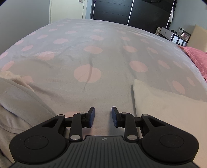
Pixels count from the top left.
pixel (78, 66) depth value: 25.3 centimetres.
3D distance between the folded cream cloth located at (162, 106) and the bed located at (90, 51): 27.9 centimetres.
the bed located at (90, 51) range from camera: 32.2 centimetres.
